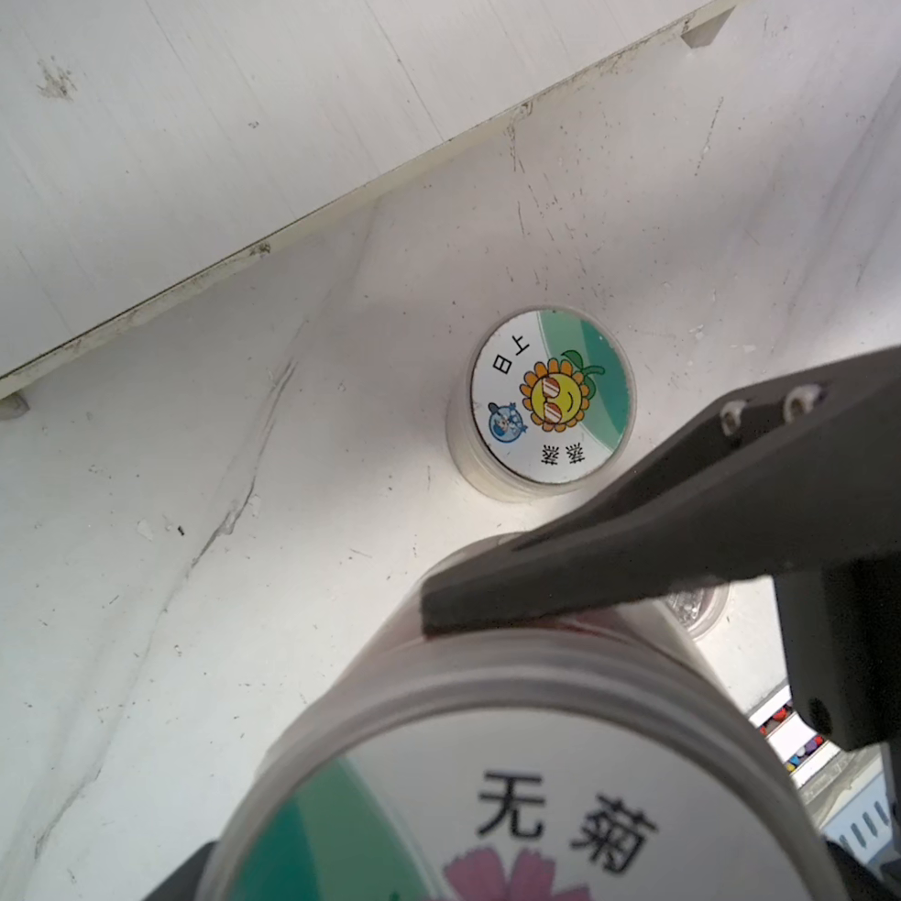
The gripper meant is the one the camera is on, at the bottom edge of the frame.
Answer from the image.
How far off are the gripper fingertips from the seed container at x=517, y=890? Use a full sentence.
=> The gap from the gripper tips to the seed container at x=517, y=890 is around 2.9 centimeters.
